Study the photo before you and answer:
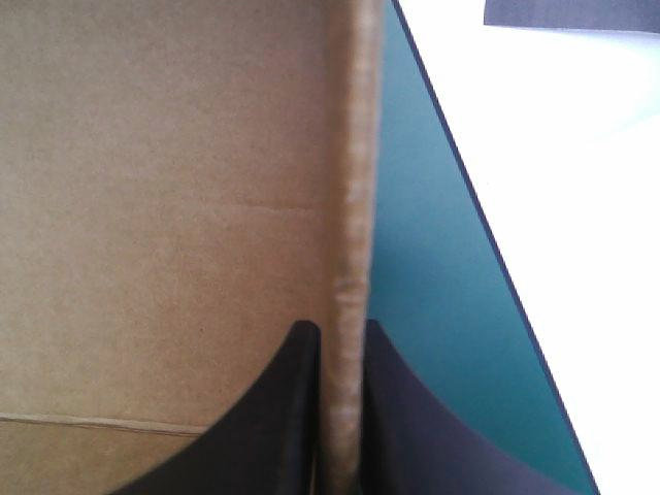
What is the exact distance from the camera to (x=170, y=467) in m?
0.065

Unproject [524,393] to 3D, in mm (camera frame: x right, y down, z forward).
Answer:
(88, 77, 232)

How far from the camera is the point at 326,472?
9.5 centimetres

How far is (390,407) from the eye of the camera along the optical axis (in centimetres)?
8.2

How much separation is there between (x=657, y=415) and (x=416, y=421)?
0.226m

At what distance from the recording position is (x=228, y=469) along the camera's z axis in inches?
2.52

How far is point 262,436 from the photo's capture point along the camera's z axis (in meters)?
0.073

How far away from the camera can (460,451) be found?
0.228ft

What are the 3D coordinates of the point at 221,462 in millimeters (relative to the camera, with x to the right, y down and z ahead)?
(-14, 31, 66)

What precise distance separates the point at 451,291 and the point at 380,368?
14.1cm

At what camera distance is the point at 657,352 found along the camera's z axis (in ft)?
0.789

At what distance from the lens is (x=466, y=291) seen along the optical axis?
0.228 meters

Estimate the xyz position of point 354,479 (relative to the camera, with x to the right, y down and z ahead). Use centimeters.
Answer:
(0.5, 4.7, 9.5)

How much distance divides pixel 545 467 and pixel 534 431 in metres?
0.018

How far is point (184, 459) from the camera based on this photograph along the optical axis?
0.067 meters

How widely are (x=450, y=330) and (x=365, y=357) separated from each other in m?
0.140
